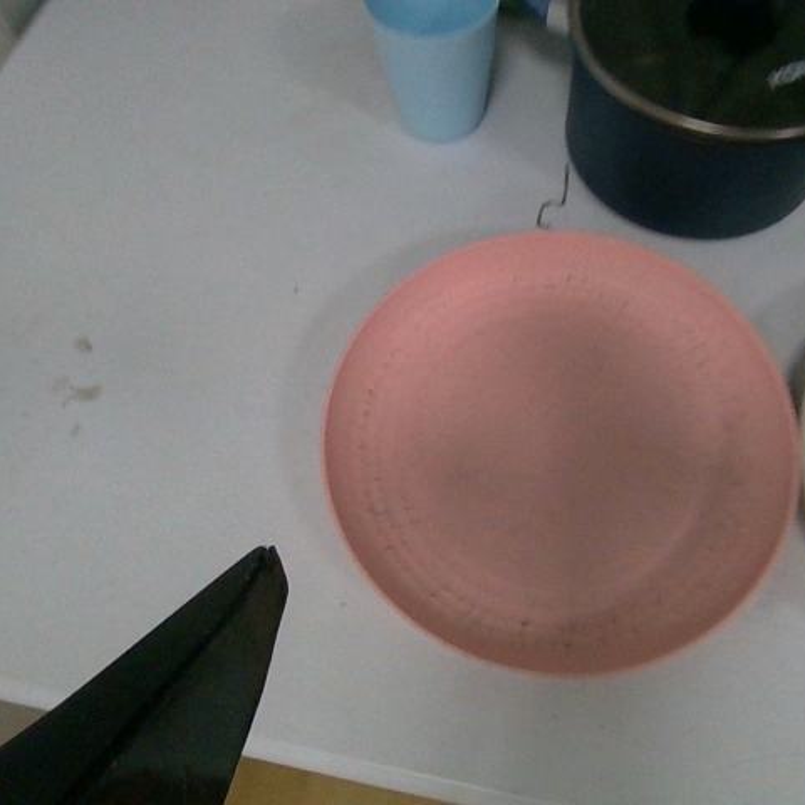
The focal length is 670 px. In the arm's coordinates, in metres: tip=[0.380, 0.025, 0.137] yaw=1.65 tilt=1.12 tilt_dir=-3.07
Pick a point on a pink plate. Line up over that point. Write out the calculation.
Pink plate: at (560, 431)
Going straight down, the gripper lands at: (484, 756)
Offset right in the picture ~ 0.041 m
Offset up in the picture ~ 0.160 m
Picture right, in the arm's axes = (cos(yaw), sin(yaw)) = (cos(1.65), sin(1.65)) = (-0.079, 0.997)
Picture up, in the arm's axes = (-sin(yaw), cos(yaw)) = (-0.997, -0.079)
Move = offset right * picture right + offset up * picture up = 0.041 * (-0.079, 0.997) + 0.160 * (-0.997, -0.079) = (-0.163, 0.028) m
Goal = tip + move = (0.380, 0.025) + (-0.163, 0.028) = (0.217, 0.053) m
Length of the move = sqrt((-0.163)**2 + 0.028**2) = 0.165 m
Lined up already (within 0.02 m)? 0.165 >= 0.02, so no
